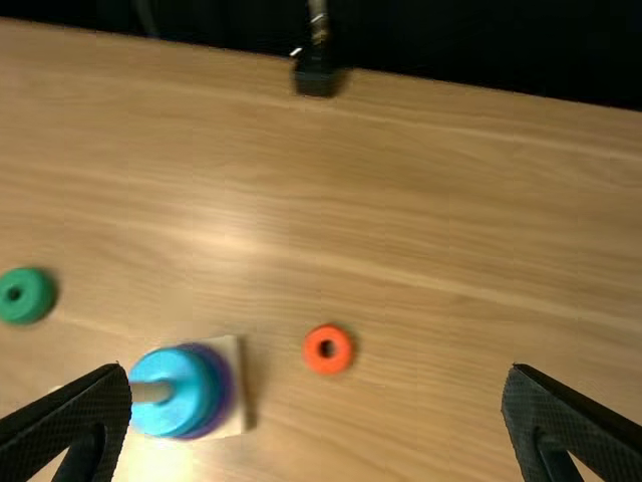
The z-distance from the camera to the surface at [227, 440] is 34.4 cm.
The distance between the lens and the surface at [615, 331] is 34.7 cm.
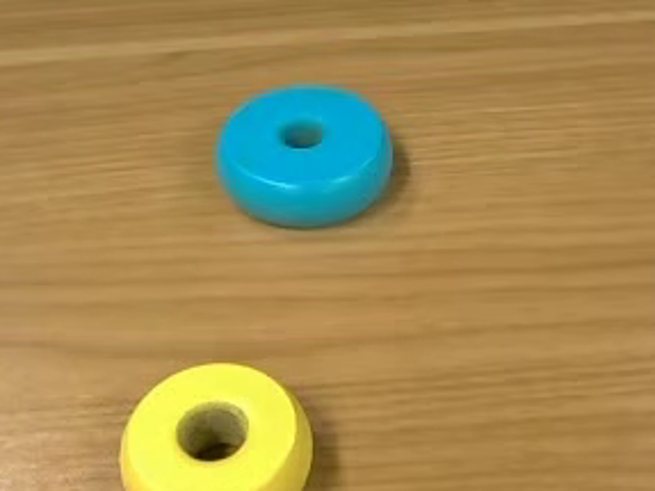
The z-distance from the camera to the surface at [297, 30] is 40.5 cm.
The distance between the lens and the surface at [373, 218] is 31.1 cm.
